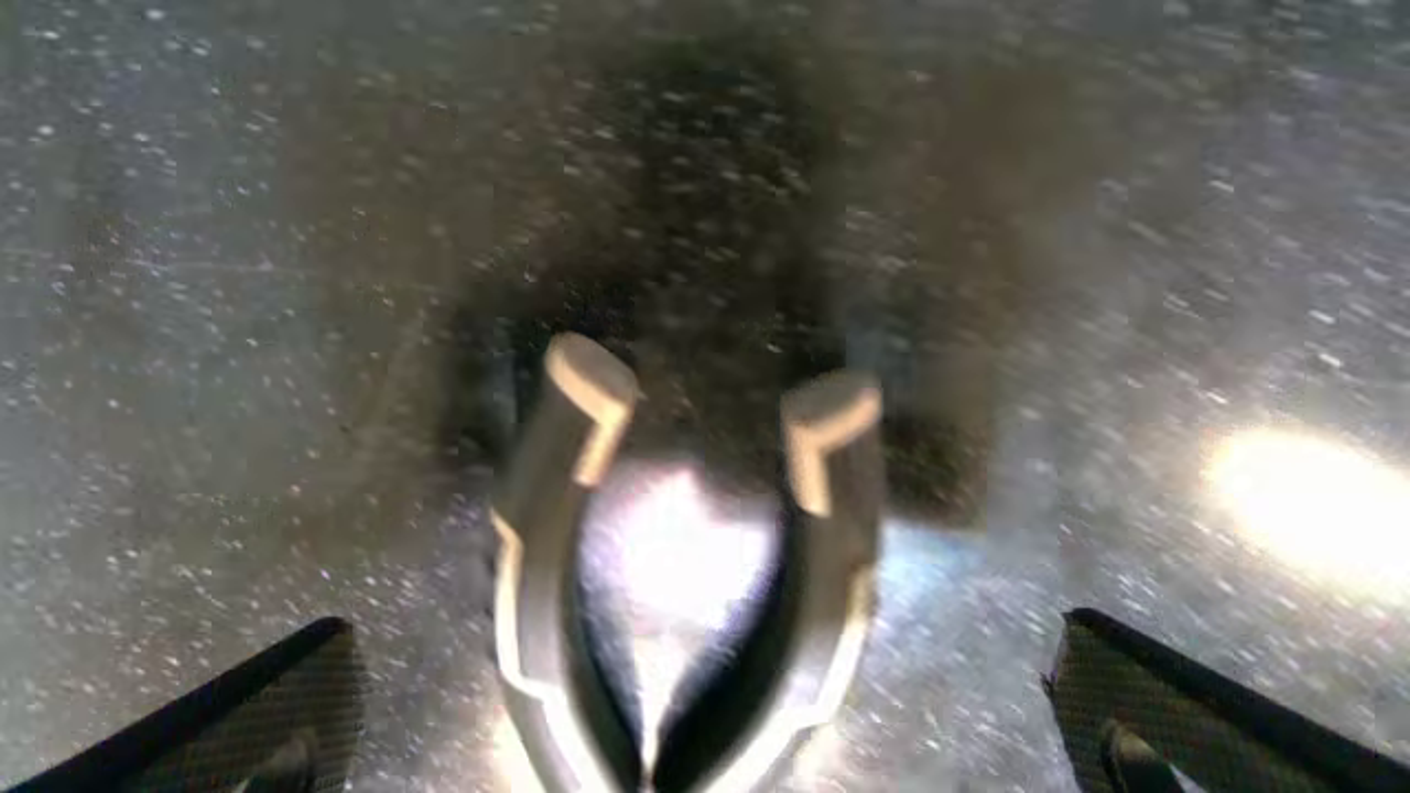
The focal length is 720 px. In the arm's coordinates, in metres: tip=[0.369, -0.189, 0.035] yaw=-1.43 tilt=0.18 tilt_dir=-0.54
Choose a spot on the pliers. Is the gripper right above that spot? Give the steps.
Pliers: pixel (776, 694)
Going straight down, the gripper lands at: (684, 570)
Error right in the picture ~ 0.013 m
Error up in the picture ~ -0.013 m
Picture right, in the arm's axes = (cos(yaw), sin(yaw)) = (cos(-1.43), sin(-1.43)) = (0.140, -0.990)
Picture up, in the arm's axes = (-sin(yaw), cos(yaw)) = (0.990, 0.140)
Move = error right * picture right + error up * picture up = 0.013 * (0.140, -0.990) + (-0.013) * (0.990, 0.140) = (-0.011, -0.015) m
Goal = tip + move = (0.369, -0.189) + (-0.011, -0.015) = (0.358, -0.204) m
Length of the move = sqrt((-0.011)**2 + (-0.015)**2) = 0.019 m
Lined up (within 0.02 m)? 0.019 < 0.02, so yes
